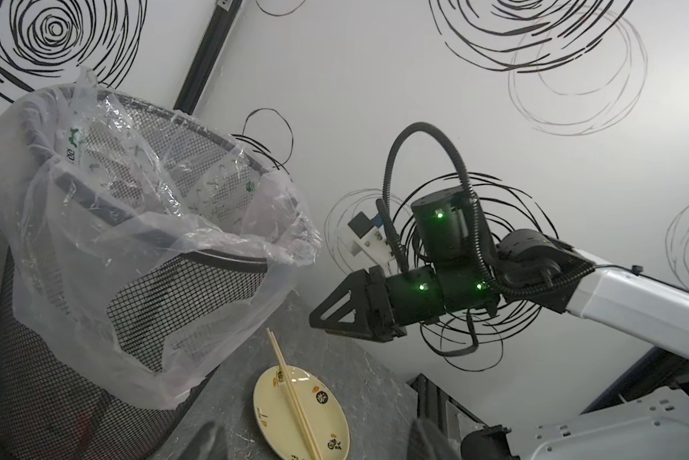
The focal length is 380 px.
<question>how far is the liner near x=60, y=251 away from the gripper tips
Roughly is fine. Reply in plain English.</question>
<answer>The gap between the jaw tips and the liner near x=60, y=251 is about 18 centimetres.</answer>
